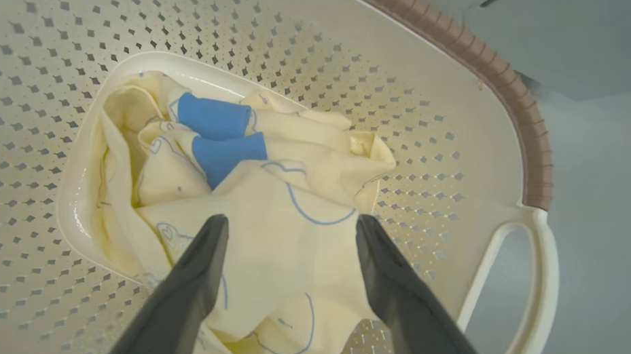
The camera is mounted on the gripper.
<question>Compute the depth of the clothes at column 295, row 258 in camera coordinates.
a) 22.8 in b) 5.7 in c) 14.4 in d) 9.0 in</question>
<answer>b) 5.7 in</answer>
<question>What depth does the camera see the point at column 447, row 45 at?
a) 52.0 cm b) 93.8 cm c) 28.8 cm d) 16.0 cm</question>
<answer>d) 16.0 cm</answer>
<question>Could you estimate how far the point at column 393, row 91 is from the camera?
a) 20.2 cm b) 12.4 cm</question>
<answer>a) 20.2 cm</answer>
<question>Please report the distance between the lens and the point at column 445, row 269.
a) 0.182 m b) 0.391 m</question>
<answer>a) 0.182 m</answer>
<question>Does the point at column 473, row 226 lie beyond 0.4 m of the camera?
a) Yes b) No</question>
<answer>b) No</answer>
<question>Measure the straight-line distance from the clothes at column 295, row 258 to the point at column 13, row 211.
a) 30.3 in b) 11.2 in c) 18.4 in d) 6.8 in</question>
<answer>d) 6.8 in</answer>
